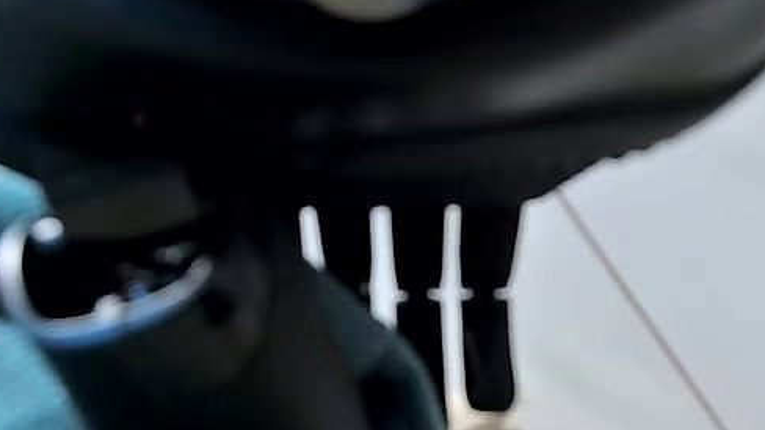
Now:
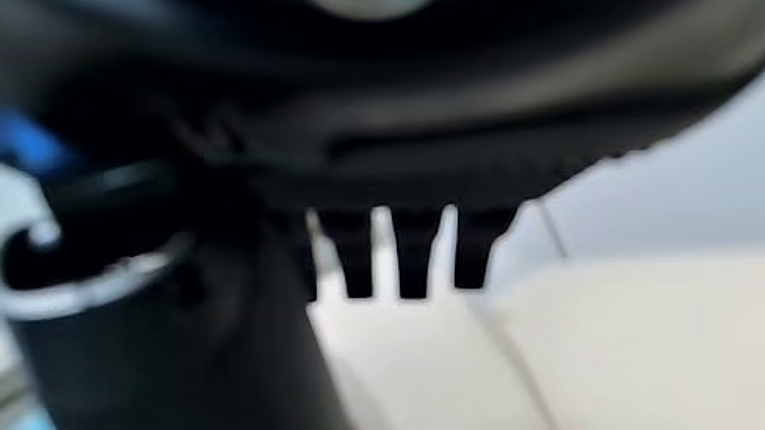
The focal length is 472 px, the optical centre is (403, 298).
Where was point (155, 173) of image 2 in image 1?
on the gripper
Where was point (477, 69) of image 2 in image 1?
on the gripper
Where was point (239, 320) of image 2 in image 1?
on the gripper
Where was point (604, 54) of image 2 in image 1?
on the gripper
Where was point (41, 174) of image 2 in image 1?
on the gripper
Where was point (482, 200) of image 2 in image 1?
on the gripper
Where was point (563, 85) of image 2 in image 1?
on the gripper
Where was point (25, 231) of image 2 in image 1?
on the gripper
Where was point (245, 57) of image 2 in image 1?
on the gripper
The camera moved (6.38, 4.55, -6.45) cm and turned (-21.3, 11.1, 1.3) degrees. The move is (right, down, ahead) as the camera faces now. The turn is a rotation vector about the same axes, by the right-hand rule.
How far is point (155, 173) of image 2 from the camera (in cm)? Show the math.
Match in image 1: it moves with the camera, so can't triangulate
Depth ≈ 4.8 cm
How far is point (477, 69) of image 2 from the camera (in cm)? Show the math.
Match in image 1: it moves with the camera, so can't triangulate
Depth ≈ 4.3 cm
